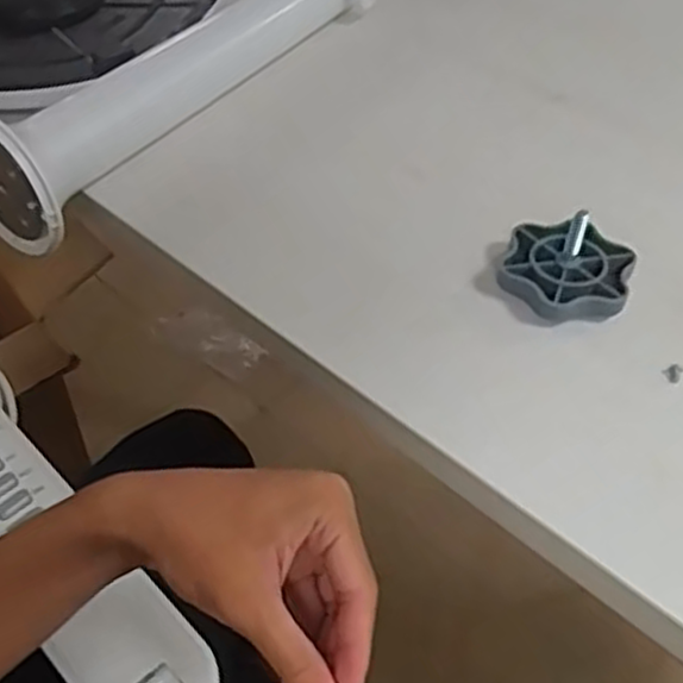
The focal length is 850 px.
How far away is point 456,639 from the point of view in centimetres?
112.0

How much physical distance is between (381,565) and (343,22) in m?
0.69

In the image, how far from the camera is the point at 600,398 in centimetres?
50.2

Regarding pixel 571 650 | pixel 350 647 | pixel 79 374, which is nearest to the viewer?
pixel 350 647

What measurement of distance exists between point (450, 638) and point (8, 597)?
0.85 metres

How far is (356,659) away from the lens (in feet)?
1.14

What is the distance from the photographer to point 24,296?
0.97 meters

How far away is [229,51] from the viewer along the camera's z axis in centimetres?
66.6

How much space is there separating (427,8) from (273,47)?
0.632 feet

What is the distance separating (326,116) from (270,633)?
0.45 meters

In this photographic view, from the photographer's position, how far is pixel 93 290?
4.961 ft

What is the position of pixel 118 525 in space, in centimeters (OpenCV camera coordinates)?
(-9.4, 7.7, 35.0)

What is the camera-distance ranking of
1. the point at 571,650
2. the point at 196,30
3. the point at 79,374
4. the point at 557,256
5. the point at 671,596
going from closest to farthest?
the point at 671,596 → the point at 557,256 → the point at 196,30 → the point at 571,650 → the point at 79,374

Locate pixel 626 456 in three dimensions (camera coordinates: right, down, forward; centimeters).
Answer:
(15.6, 6.3, 49.5)

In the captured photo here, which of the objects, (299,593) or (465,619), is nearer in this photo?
(299,593)

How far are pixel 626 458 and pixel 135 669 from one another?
301mm

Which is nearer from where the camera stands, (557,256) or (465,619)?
(557,256)

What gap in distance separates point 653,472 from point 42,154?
42.9cm

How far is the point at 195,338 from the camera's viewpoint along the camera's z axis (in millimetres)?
1551

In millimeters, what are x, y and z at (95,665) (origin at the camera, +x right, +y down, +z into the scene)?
(-140, 185, 475)

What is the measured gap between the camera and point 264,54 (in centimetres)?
69.3

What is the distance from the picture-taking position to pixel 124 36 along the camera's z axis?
0.73m

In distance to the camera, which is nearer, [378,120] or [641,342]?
[641,342]
